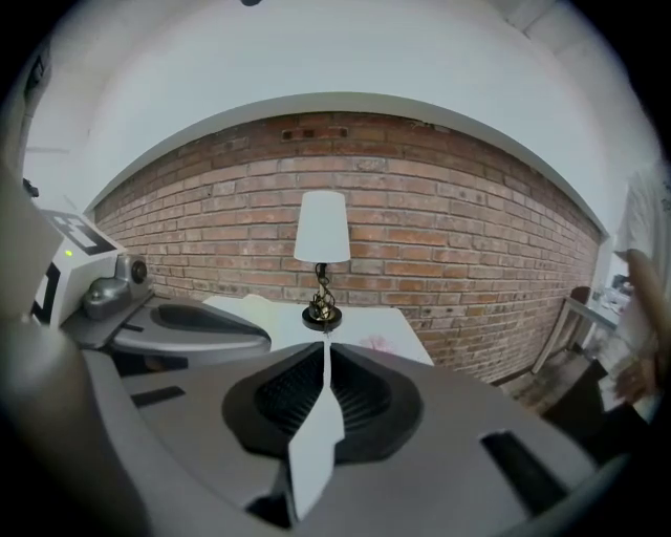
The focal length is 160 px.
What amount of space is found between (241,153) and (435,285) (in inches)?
34.66

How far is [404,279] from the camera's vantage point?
0.54m

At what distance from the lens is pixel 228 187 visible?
0.50 m

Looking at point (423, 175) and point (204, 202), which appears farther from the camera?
point (204, 202)

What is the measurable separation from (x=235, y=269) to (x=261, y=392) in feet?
2.11

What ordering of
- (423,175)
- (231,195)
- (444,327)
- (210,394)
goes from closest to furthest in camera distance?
(210,394), (423,175), (231,195), (444,327)

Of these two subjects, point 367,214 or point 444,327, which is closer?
point 367,214

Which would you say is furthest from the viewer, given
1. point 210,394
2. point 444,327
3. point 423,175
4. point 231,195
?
point 444,327

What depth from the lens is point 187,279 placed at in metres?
0.63

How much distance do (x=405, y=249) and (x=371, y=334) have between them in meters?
0.30

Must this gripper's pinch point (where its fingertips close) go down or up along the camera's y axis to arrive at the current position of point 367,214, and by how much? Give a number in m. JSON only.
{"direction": "up", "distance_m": 0.229}

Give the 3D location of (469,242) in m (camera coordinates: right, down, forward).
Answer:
(0.533, -0.097, 0.484)

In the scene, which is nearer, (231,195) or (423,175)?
(423,175)

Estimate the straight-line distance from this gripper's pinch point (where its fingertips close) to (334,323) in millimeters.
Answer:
370

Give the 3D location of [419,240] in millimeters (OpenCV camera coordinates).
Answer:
(315, -95, 502)

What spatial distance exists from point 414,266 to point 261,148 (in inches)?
27.23

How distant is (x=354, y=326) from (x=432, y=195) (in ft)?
1.68

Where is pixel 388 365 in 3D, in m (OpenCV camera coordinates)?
(0.031, 0.050, 0.071)

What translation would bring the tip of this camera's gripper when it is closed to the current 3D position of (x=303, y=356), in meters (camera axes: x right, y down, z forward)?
(-0.009, 0.001, -0.017)

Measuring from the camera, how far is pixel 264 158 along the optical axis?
470 mm

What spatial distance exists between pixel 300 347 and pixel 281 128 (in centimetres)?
65.4

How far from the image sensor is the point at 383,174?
459 millimetres

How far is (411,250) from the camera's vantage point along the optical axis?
1.682ft

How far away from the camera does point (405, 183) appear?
45.9cm

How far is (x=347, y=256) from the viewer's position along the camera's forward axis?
40.5 centimetres

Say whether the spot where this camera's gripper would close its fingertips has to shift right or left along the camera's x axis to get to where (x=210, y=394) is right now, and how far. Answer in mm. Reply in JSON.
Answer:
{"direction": "left", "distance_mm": 36}

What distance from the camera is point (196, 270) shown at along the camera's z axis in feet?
1.99
